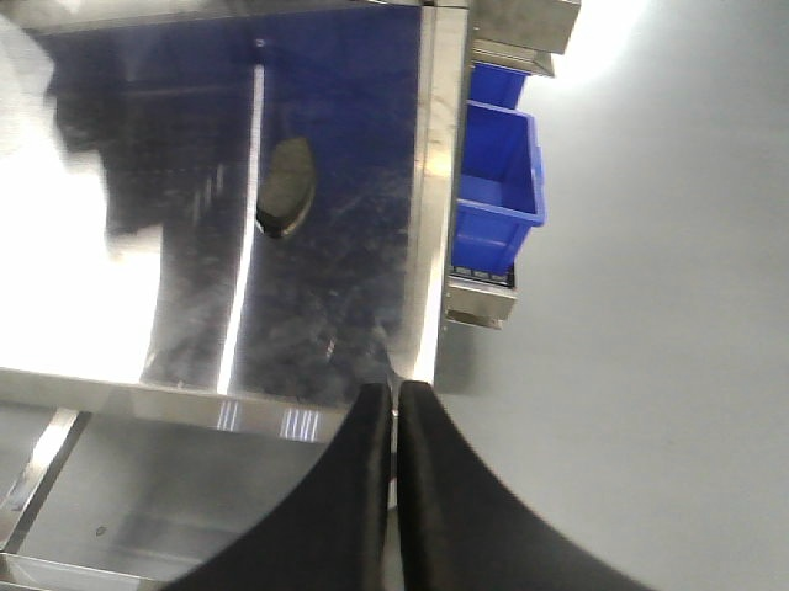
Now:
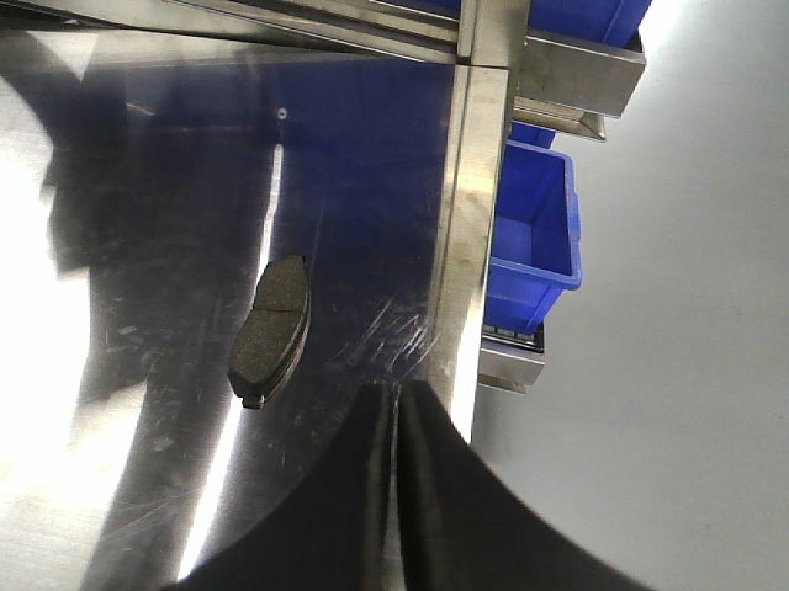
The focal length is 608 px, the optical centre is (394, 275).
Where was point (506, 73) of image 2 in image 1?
[465, 11]
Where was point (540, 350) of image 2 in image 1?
[512, 288]
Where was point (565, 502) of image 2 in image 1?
[540, 426]
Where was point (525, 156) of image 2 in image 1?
[493, 116]
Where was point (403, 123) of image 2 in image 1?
[381, 49]
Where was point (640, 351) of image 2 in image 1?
[604, 295]
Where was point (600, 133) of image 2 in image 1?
[551, 71]
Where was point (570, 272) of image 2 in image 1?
[535, 211]
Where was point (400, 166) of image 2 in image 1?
[380, 79]
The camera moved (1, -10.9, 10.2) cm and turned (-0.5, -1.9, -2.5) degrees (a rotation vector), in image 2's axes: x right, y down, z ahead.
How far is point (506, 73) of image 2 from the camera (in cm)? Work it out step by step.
Match in image 1: (465, 11)
Lens distortion: small
Corrected for the turn = (465, 11) rotated by (0.5, 1.9, 2.5) degrees = (498, 7)
Parallax in y = 7 − 73 = -66 px
Pixels from centre = 7 − 275 = -268 px
Depth = (focal length × move down − pixels from centre × move ahead) ÷ parallax = (608 × (-10.9) − (-268) × 10.2) ÷ (-66) = (-6627.2 − (-2733.6)) ÷ (-66) = -3893.6 ÷ (-66) = 59.0 cm
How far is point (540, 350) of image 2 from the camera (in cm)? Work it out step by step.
Match in image 1: (512, 288)
Lens distortion: small
Corrected for the turn = (512, 288) rotated by (0.5, 1.9, 2.5) degrees = (532, 288)
Parallax in y = 288 − 350 = -62 px
Pixels from centre = 288 − 275 = 13 px
Depth = (focal length × move down − pixels from centre × move ahead) ÷ parallax = (608 × (-10.9) − 13 × 10.2) ÷ (-62) = (-6627.2 − 132.6) ÷ (-62) = -6759.8 ÷ (-62) = 109.0 cm
